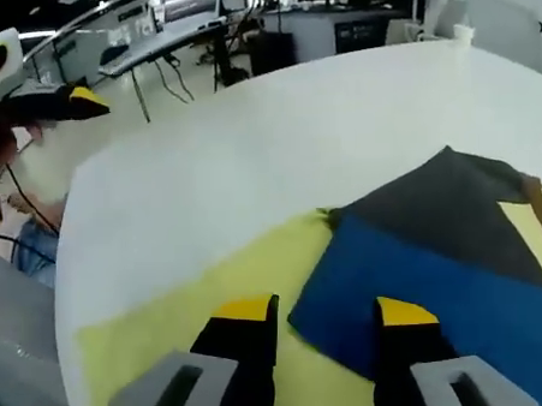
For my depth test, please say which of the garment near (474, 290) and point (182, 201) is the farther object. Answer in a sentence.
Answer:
That would be point (182, 201).
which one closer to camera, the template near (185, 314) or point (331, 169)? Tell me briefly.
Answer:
The template near (185, 314), it seems.
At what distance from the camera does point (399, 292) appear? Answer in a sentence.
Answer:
I'd estimate 132 mm.
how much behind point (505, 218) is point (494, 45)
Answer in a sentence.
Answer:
The gap is 402 mm.
